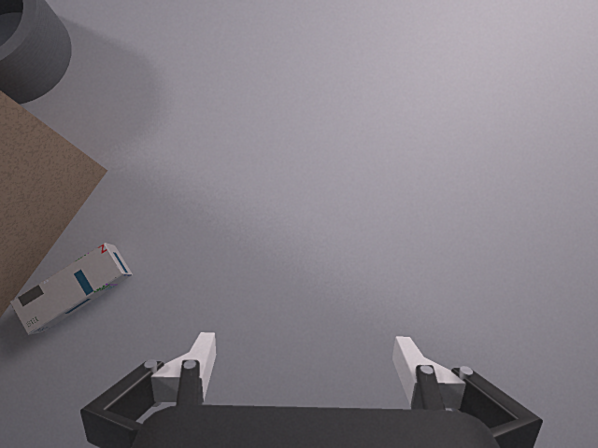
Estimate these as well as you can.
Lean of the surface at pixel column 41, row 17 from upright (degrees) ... 0 deg
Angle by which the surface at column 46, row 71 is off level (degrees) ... 90 deg
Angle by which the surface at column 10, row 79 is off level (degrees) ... 90 deg
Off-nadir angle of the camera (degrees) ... 11 deg
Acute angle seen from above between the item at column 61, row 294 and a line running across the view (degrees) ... 35 deg
